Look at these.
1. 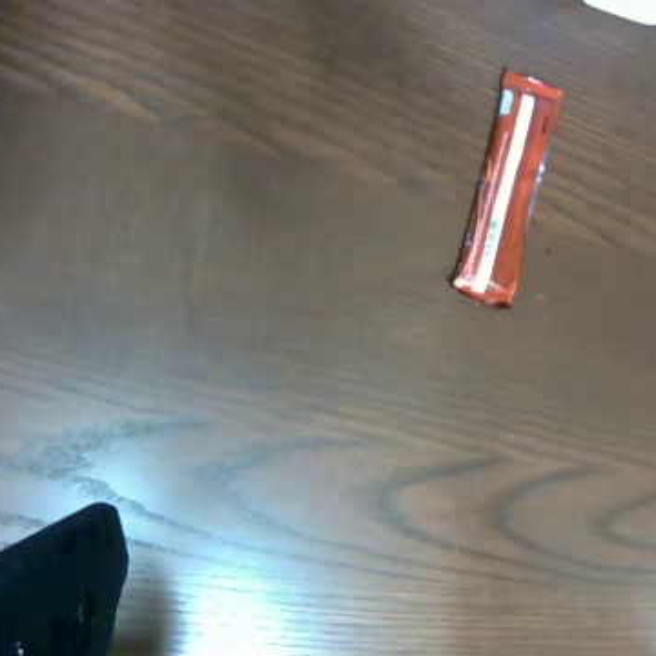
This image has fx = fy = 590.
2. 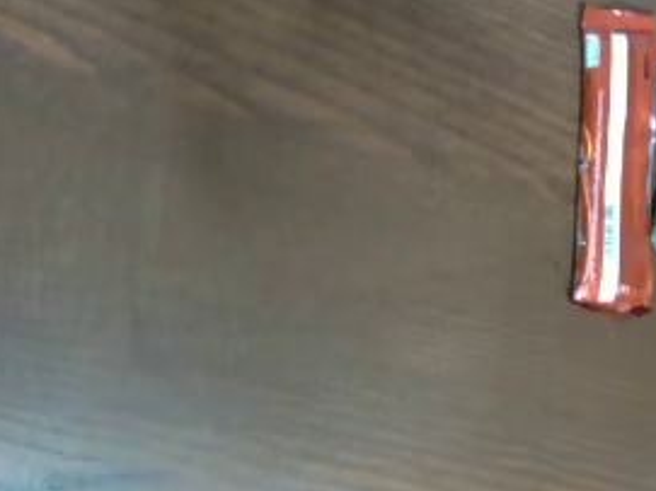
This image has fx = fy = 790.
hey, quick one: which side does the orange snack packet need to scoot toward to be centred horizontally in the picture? Left.
